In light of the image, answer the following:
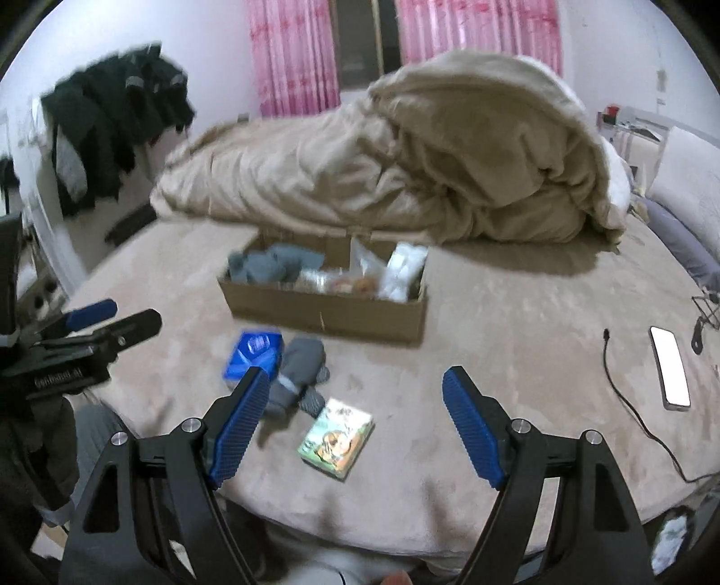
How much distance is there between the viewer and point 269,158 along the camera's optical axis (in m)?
0.54

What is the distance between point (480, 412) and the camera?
0.08 metres

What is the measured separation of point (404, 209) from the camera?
469 mm

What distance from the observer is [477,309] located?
349 mm

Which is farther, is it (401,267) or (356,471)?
(401,267)

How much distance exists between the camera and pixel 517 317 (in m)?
0.33

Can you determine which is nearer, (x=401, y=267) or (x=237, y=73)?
(x=401, y=267)

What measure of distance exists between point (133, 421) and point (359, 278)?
0.35 metres

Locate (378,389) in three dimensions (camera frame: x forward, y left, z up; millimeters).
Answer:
(275, -23, -96)

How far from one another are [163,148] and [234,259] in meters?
1.80

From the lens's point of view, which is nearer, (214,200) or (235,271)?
(235,271)

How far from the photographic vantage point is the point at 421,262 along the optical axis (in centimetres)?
32.2

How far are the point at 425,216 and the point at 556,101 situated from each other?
311mm

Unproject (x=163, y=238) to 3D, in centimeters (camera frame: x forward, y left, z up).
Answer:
(61.8, 52.7, 15.6)

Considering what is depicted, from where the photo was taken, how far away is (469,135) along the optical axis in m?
0.32

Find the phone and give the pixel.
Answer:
(669,367)

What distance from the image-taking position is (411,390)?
10.59 inches

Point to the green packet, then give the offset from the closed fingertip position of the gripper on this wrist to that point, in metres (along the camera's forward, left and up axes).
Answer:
(338,439), offset (0.088, 0.016, -0.088)

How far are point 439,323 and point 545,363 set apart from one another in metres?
0.15
